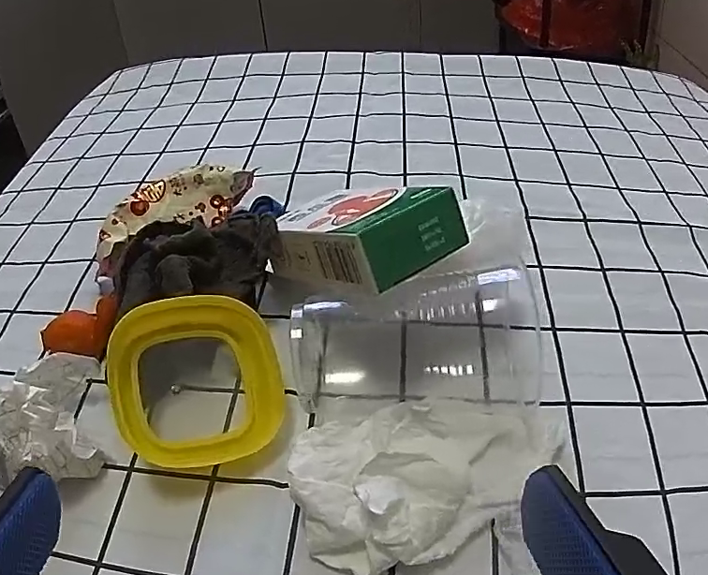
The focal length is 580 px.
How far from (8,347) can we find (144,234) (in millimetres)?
110

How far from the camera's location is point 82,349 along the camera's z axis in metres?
0.273

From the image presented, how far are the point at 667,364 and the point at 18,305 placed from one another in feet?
1.223

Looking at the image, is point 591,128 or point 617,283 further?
point 591,128

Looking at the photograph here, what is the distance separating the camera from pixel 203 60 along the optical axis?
56.9 cm

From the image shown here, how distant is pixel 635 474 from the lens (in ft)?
0.717

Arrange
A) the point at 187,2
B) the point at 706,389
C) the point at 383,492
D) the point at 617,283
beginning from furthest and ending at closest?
1. the point at 187,2
2. the point at 617,283
3. the point at 706,389
4. the point at 383,492

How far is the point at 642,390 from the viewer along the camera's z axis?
0.826 ft

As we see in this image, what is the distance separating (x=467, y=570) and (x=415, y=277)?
118 mm

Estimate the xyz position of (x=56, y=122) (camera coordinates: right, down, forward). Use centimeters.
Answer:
(-57.0, -33.5, 98.6)

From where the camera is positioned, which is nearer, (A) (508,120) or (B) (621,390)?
(B) (621,390)

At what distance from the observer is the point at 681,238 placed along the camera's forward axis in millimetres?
337

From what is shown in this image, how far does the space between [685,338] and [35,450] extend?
0.318 metres

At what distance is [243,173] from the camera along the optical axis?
0.339 metres

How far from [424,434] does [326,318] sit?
0.316 feet

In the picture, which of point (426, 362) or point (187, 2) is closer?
point (426, 362)

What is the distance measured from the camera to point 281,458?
9.17 inches

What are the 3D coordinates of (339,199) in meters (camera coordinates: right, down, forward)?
(-0.007, -0.044, 0.285)

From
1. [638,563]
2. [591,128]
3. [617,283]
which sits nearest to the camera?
[638,563]

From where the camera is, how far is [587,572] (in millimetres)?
80

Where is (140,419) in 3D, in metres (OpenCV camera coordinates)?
(-0.088, 0.054, 0.222)

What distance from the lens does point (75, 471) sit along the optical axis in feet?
0.712

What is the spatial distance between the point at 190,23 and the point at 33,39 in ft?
1.395
